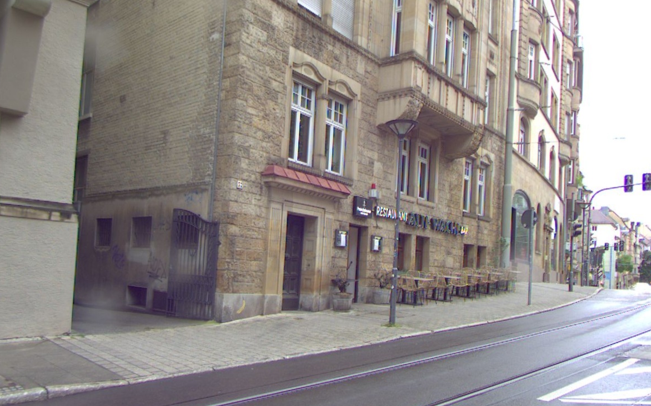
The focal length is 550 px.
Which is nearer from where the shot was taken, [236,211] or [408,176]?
[236,211]

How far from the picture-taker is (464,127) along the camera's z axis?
19.2 m

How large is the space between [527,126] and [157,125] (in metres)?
21.4

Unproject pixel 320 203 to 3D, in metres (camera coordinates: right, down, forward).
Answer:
(-0.15, 0.03, 13.79)

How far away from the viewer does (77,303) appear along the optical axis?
14546 mm

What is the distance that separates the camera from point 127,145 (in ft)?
46.1

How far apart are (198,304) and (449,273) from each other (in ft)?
30.4

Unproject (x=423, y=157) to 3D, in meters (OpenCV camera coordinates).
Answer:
(3.25, -1.46, 19.21)

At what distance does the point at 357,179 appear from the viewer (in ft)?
50.2

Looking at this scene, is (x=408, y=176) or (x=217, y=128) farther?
(x=408, y=176)

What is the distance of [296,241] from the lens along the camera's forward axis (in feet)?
44.9

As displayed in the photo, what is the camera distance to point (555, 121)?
3736 centimetres

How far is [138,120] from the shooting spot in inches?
545

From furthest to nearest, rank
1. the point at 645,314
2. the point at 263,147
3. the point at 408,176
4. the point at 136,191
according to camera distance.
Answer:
the point at 408,176 → the point at 645,314 → the point at 136,191 → the point at 263,147

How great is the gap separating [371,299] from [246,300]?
472 cm

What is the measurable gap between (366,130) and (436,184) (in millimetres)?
4740

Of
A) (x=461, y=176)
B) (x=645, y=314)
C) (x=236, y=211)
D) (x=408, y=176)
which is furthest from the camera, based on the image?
(x=461, y=176)

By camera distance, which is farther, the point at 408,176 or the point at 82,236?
the point at 408,176

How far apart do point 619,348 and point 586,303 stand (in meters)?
9.28

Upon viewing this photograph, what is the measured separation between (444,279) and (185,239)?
1082 centimetres

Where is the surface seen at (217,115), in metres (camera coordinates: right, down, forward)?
(-2.32, -1.81, 11.64)

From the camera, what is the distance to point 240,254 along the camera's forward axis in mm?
11504

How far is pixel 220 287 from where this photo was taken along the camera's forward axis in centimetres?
1105
